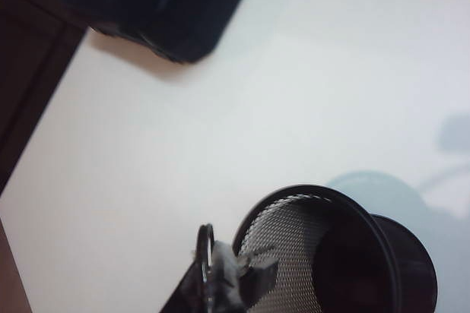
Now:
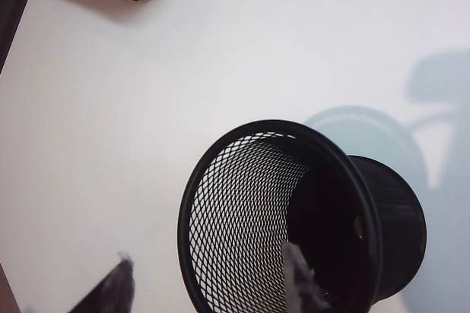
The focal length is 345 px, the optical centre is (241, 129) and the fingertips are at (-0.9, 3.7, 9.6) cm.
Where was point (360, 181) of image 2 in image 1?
[385, 245]
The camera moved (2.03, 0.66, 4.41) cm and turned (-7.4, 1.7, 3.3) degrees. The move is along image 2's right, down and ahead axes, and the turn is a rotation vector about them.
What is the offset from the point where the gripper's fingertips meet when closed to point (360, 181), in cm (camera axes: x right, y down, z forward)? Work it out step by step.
Match in image 1: (385, 245)
Lens distortion: too large to triangulate
Depth by eye: about 11.6 cm
Right of the camera = (x - centre x) * depth / focal length = (360 - 241) * 11.6 / 345 = 4.0 cm
Down from the camera = (y - centre y) * depth / focal length = (181 - 129) * 11.6 / 345 = 1.7 cm
Offset = (right, down, depth) - fingertips = (4.0, 1.7, 11.6) - (-0.9, 3.7, 9.6) = (4.9, -2.0, 2.0) cm
Would closing now pinch that exact spot? no
